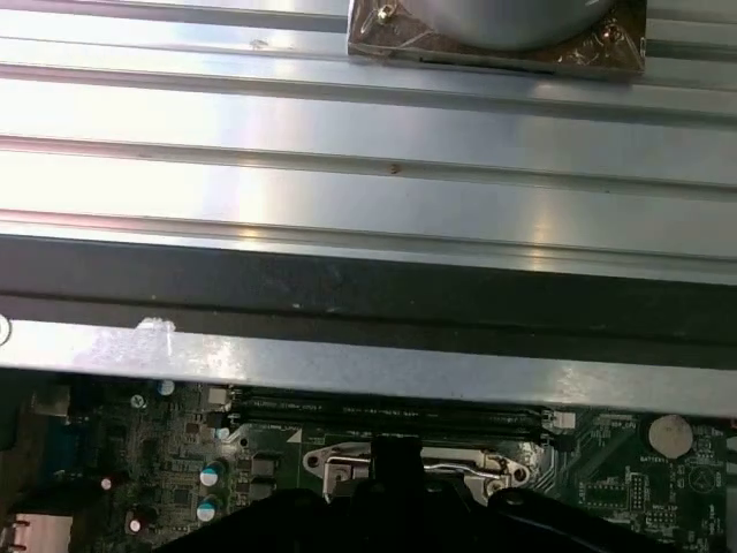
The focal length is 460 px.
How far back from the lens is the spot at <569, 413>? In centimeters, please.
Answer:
roughly 19.1 cm
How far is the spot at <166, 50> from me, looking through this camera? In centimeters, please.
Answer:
roughly 24.5 cm
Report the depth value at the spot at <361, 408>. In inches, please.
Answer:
roughly 8.1 in
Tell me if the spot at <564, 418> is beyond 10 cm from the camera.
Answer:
yes
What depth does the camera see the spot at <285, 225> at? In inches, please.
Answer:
roughly 9.5 in
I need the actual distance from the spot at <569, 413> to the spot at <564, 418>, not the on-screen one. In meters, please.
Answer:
roughly 0.003 m
